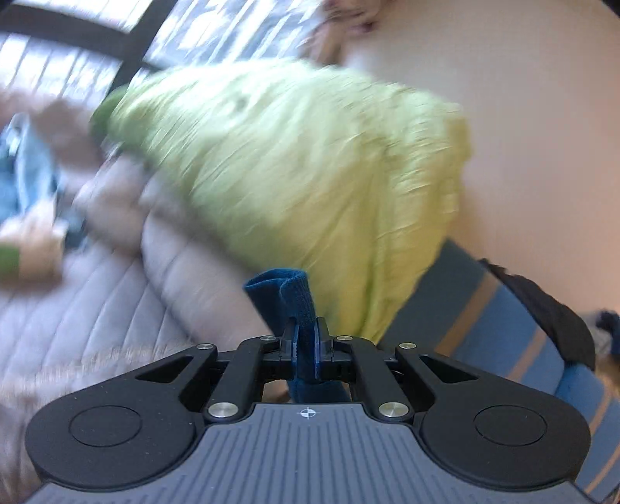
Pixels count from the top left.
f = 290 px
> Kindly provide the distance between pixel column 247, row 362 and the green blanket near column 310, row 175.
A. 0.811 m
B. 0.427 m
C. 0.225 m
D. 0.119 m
C. 0.225 m
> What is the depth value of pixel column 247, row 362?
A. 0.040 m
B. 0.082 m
B. 0.082 m
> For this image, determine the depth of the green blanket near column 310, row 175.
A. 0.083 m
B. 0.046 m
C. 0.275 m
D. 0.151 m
C. 0.275 m
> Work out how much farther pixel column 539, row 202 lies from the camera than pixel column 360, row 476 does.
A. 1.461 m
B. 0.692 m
B. 0.692 m
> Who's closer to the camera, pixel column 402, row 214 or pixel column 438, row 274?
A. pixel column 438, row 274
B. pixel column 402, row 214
B. pixel column 402, row 214
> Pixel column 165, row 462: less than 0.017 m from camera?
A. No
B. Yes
A. No
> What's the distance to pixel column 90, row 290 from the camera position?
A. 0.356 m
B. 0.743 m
A. 0.356 m
